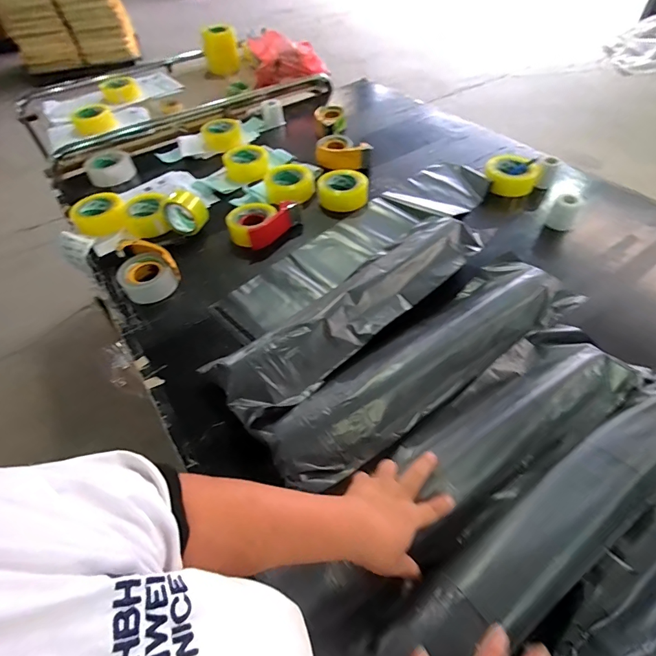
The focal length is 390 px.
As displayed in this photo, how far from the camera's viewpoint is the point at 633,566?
471mm

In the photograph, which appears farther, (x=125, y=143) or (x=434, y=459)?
(x=125, y=143)

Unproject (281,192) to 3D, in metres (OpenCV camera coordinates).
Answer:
(-0.125, -0.367, 1.058)

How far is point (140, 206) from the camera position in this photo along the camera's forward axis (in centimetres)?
97.3

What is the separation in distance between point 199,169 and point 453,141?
2.589 feet

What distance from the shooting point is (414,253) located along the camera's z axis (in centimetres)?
79.8

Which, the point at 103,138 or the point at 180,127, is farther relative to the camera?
the point at 180,127

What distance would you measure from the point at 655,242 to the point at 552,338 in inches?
18.34

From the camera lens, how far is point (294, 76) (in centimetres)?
141.4

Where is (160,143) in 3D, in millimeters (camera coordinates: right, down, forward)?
(-531, -585, 1236)

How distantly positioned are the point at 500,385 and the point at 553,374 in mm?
78

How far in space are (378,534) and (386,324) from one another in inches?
15.07

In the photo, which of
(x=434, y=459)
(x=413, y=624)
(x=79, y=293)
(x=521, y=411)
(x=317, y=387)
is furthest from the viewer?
(x=79, y=293)

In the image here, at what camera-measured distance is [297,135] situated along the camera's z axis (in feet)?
4.922

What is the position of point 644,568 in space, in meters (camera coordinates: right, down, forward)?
(0.377, 0.286, 0.465)

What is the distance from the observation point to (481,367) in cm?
65.0

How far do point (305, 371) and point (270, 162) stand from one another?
76.2 centimetres

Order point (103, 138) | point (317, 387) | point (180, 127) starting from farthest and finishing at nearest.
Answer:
point (180, 127)
point (103, 138)
point (317, 387)

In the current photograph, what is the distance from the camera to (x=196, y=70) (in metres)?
1.449

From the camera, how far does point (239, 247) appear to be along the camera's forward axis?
919 millimetres

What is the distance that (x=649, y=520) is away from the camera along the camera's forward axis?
1.672 ft

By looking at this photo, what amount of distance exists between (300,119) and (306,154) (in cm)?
12.9
